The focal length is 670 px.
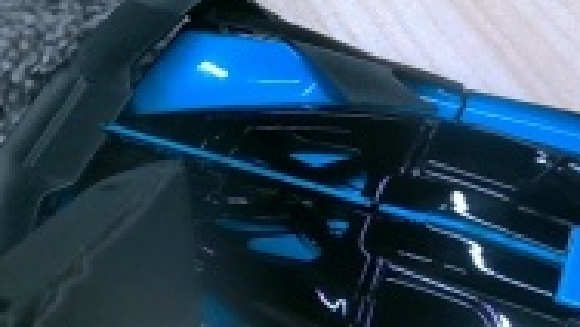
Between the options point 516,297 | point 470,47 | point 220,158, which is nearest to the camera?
point 516,297

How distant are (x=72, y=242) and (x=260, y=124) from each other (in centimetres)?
4.7

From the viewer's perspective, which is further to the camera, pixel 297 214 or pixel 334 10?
pixel 334 10

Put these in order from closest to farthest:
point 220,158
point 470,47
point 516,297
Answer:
point 516,297, point 220,158, point 470,47

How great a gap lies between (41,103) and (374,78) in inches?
2.18

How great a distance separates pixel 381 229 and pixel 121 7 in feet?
0.210

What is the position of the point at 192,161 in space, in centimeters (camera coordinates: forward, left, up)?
(11.2, 1.5, 0.0)

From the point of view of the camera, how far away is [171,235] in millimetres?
84

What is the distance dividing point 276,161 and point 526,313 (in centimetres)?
4.5

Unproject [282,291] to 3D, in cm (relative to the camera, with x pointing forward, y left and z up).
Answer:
(9.6, 0.1, -1.8)

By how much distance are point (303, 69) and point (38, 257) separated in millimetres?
60

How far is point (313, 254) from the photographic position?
3.81 inches

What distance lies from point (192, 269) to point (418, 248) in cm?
2.9

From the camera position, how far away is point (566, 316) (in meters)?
0.082

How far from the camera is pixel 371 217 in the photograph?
94 mm

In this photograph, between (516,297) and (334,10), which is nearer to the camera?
(516,297)

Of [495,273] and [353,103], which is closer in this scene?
[495,273]

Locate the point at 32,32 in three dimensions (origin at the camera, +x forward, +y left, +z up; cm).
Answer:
(12.6, 4.3, 2.3)

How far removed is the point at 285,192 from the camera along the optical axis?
0.336 feet

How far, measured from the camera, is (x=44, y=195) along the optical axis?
114 mm

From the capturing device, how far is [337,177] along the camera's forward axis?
10.1cm

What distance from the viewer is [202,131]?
116mm

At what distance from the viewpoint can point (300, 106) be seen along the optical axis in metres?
0.114
